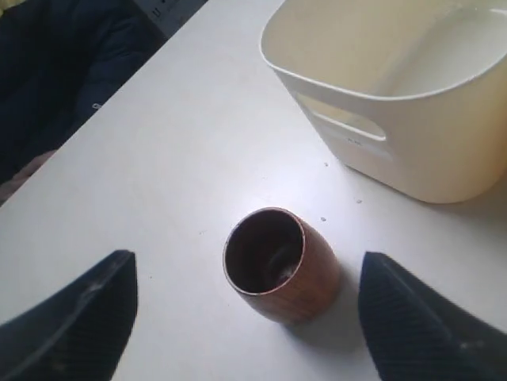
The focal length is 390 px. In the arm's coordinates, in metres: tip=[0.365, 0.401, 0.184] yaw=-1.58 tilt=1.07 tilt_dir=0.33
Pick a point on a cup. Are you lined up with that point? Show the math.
Cup: at (277, 264)
Spot straight below the gripper: (400, 373)
Offset right in the image ≈ -0.078 m
Offset up in the image ≈ 0.084 m
Image right, in the arm's axes = (cos(yaw), sin(yaw)) = (cos(-1.58), sin(-1.58)) = (-0.009, -1.000)
Image up, in the arm's axes = (-sin(yaw), cos(yaw)) = (1.000, -0.009)
Move = offset right × image right + offset up × image up = -0.078 × (-0.009, -1.000) + 0.084 × (1.000, -0.009) = (0.085, 0.077) m
Goal = tip + move = (0.365, 0.401) + (0.085, 0.077) = (0.450, 0.478) m
Distance to move = √(0.085² + 0.077²) = 0.115 m
Lined up (within 0.02 m)? 0.115 ≥ 0.02, so no
